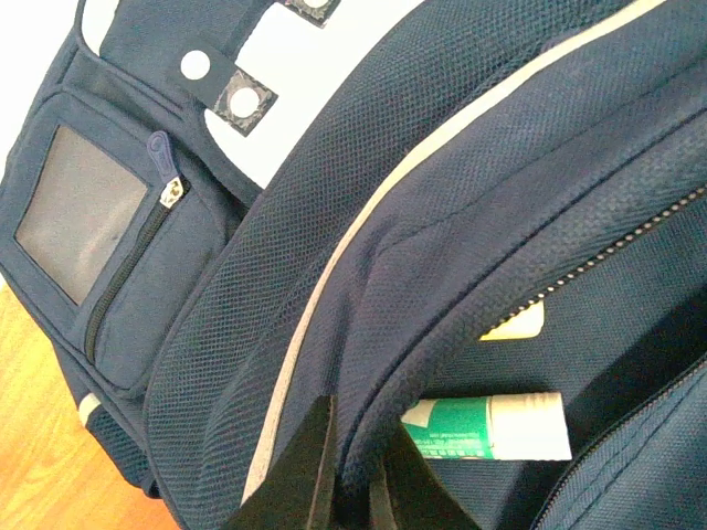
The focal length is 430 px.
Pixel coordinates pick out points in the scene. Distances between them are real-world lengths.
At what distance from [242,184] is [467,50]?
12.9 cm

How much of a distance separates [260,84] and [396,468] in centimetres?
21.1

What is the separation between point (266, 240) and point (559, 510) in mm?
153

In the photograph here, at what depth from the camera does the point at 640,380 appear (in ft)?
0.560

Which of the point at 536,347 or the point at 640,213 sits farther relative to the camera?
the point at 536,347

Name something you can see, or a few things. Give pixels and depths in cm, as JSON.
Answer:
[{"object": "green-and-white tube", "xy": [486, 428], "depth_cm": 15.6}]

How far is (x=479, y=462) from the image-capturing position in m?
0.170

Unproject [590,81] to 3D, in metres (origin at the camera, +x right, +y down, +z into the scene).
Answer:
(0.067, -0.052, 0.120)

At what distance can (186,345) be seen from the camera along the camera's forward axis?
186 mm

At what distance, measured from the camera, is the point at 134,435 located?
269mm

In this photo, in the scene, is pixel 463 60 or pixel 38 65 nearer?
pixel 463 60

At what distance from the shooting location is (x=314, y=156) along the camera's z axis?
0.544 ft

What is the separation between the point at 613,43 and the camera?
0.122 metres

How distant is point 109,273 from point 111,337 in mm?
39

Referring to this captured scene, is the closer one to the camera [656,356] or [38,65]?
[656,356]

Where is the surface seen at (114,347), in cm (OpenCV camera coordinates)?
(-14.1, 4.8, 25.8)

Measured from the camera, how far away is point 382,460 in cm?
6.7

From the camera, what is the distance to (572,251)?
2.92 inches
